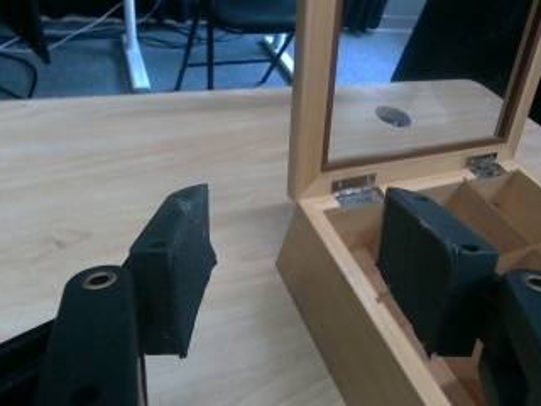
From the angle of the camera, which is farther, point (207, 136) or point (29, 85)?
point (29, 85)

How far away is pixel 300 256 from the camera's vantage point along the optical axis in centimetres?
25.3

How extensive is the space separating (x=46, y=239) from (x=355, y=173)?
0.233 m

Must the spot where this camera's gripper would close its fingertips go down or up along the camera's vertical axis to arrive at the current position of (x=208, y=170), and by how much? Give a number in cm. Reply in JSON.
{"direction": "up", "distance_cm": 4.0}

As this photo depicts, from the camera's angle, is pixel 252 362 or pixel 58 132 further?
pixel 58 132

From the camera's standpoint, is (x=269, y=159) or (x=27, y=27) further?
(x=27, y=27)

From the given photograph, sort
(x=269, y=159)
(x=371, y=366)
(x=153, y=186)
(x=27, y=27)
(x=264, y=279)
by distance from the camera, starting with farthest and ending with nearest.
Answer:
(x=27, y=27) > (x=269, y=159) > (x=153, y=186) > (x=264, y=279) > (x=371, y=366)

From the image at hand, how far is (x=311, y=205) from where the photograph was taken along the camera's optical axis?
0.242m

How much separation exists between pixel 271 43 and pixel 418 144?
1834mm

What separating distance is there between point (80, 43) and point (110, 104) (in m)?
1.606

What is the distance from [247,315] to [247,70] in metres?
1.651

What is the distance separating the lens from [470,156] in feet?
1.010

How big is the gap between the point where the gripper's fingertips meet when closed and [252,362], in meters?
0.157

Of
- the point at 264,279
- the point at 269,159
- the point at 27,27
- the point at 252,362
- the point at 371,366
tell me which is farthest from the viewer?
the point at 27,27

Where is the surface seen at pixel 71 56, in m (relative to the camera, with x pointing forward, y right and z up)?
(1.593, -0.879, 0.647)

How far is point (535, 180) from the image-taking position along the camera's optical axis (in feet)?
1.040

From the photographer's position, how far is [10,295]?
238 mm

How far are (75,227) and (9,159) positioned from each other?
0.342 ft

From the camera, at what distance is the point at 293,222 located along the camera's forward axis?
0.252 metres

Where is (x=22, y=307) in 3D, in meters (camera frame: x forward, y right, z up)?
(0.233, -0.161, -0.068)

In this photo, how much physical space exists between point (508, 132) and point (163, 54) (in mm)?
1725

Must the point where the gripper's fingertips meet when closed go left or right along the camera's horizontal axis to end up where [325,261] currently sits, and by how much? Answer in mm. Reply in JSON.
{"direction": "right", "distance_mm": 26}

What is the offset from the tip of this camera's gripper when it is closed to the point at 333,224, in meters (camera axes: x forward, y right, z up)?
(0.145, 0.037, -0.007)

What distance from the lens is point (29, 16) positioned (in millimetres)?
1201

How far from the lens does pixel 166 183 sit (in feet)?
1.095

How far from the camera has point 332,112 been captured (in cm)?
23.2

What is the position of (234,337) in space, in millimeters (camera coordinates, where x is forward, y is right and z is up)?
(246, -25, -90)
